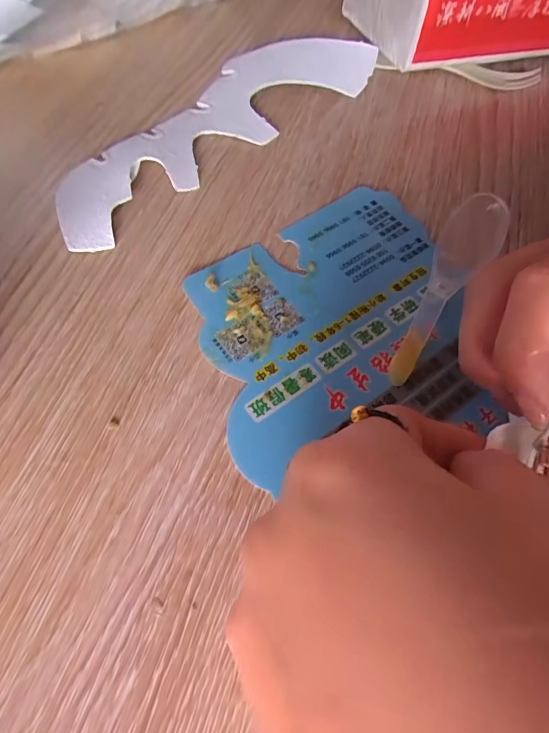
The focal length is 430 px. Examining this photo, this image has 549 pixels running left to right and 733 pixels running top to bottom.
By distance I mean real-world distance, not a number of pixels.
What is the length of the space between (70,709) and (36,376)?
0.350 ft

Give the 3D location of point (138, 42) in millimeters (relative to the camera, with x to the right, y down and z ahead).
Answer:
(-90, -215, 283)

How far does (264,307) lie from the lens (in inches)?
7.05

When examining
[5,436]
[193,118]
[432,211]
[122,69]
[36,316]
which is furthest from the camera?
[122,69]

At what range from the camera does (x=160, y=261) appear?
7.63 inches

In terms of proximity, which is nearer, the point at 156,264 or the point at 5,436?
the point at 5,436

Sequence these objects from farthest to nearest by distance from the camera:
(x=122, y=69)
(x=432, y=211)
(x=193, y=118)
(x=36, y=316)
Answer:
(x=122, y=69) → (x=193, y=118) → (x=432, y=211) → (x=36, y=316)

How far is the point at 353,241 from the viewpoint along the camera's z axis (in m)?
0.201

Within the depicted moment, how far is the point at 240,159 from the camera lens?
23.1 cm

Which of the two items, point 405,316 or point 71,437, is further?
point 405,316

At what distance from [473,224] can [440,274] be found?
0.083 ft

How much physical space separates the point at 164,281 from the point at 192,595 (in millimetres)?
125

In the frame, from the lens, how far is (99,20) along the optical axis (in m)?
0.265

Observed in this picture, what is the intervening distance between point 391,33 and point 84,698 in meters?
0.339

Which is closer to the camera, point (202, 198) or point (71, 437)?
point (71, 437)

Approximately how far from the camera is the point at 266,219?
0.209m

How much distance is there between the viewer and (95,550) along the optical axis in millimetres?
133

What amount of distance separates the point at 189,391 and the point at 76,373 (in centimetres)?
4.4

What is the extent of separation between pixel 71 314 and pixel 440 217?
17.7cm

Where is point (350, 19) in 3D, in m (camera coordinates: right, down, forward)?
(0.051, -0.233, 0.286)

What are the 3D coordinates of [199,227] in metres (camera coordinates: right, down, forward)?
(-0.036, -0.066, 0.204)

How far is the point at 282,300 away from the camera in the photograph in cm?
18.2

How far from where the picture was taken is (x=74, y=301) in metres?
0.182
